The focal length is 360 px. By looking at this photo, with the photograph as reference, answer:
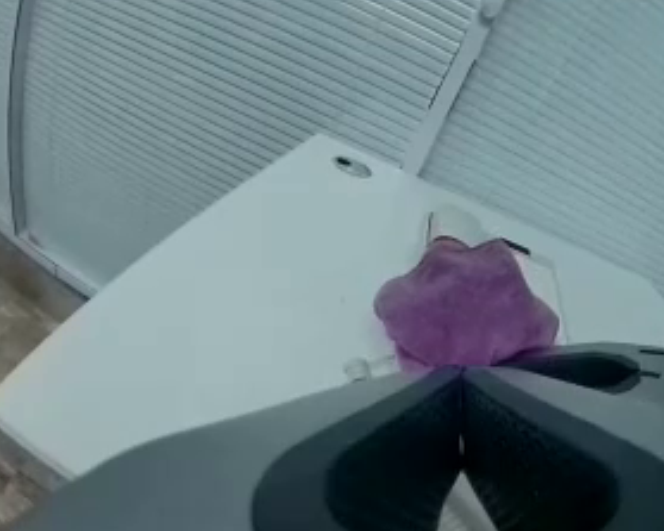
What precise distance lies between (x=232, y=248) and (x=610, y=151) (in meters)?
0.679

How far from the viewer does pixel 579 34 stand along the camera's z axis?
0.441m

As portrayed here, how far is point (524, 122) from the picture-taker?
0.563m

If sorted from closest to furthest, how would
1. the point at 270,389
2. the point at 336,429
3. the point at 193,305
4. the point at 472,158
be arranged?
the point at 336,429 < the point at 270,389 < the point at 193,305 < the point at 472,158

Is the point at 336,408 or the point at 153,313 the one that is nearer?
the point at 336,408

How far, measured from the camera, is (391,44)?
555 mm

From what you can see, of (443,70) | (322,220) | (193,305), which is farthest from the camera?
(443,70)

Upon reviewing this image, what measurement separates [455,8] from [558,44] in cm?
20.1

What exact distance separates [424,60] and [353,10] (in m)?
0.158

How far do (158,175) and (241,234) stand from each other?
1.964 ft

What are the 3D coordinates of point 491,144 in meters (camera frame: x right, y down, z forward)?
(0.293, -0.228, 0.605)

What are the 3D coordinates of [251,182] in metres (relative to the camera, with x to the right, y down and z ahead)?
(-0.102, -0.100, 0.457)

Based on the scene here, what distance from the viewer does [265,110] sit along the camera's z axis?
2.273 feet

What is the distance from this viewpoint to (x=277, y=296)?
0.324 meters

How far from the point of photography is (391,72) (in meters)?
0.583

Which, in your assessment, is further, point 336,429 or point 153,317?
point 153,317

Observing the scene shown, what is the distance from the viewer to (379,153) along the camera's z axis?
670 mm

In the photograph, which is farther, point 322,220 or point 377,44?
point 377,44

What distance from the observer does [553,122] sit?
0.543m

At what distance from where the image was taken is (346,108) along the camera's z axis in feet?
2.109

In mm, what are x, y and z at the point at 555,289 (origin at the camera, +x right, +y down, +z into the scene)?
(232, 34, 335)

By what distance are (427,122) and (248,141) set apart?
36.7cm

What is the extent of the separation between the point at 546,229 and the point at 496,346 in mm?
591
